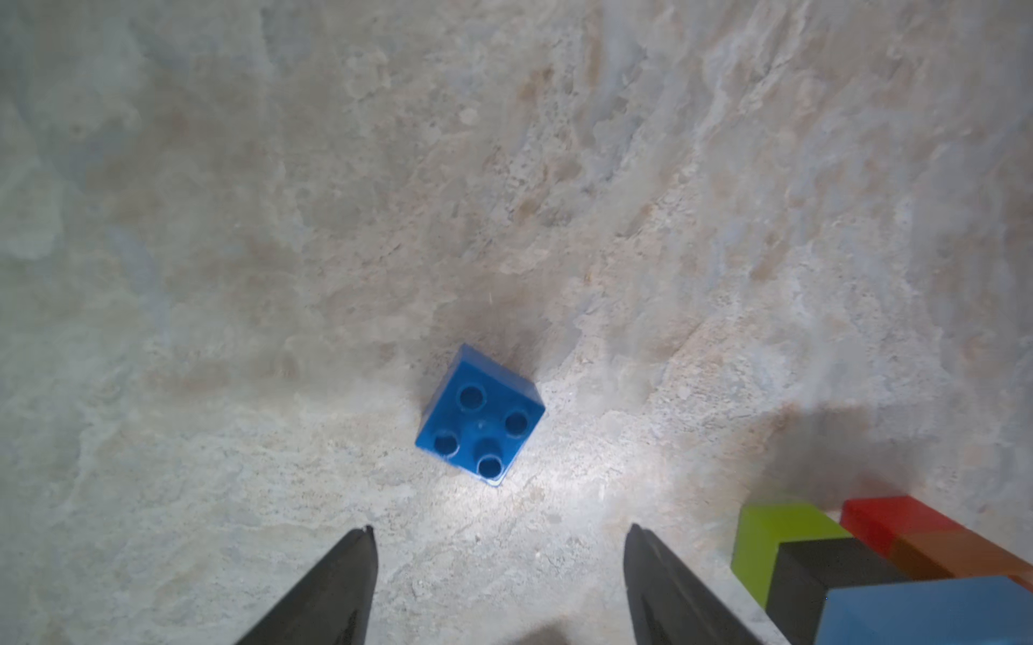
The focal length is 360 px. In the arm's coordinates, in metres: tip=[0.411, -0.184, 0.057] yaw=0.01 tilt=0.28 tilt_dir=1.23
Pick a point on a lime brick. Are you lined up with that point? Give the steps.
Lime brick: at (776, 531)
Going straight down, the gripper lands at: (492, 464)
Gap right in the picture: about 0.108 m
Gap up in the picture: about -0.027 m
Picture right, in the arm's axes = (cos(yaw), sin(yaw)) = (cos(0.01), sin(0.01)) = (1.000, 0.010)
Picture up, in the arm's axes = (-sin(yaw), cos(yaw)) = (-0.010, 1.000)
Move = gap right * picture right + gap up * picture up = 0.108 * (1.000, 0.010) + (-0.027) * (-0.010, 1.000) = (0.108, -0.026) m
Target = tip + move = (0.411, -0.184) + (0.108, -0.026) = (0.519, -0.210) m
Length of the move = sqrt(0.108^2 + (-0.026)^2) = 0.111 m
Lined up (within 0.02 m)? 0.111 >= 0.02, so no
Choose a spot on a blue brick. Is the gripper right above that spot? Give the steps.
Blue brick: at (481, 416)
Going straight down, the gripper lands at: (492, 464)
Gap right in the picture: about -0.005 m
Gap up in the picture: about 0.025 m
Picture right, in the arm's axes = (cos(yaw), sin(yaw)) = (cos(0.01), sin(0.01)) = (1.000, 0.010)
Picture up, in the arm's axes = (-sin(yaw), cos(yaw)) = (-0.010, 1.000)
Move = gap right * picture right + gap up * picture up = -0.005 * (1.000, 0.010) + 0.025 * (-0.010, 1.000) = (-0.005, 0.025) m
Target = tip + move = (0.411, -0.184) + (-0.005, 0.025) = (0.406, -0.159) m
Length of the move = sqrt((-0.005)^2 + 0.025^2) = 0.025 m
Lined up (within 0.02 m)? 0.025 >= 0.02, so no
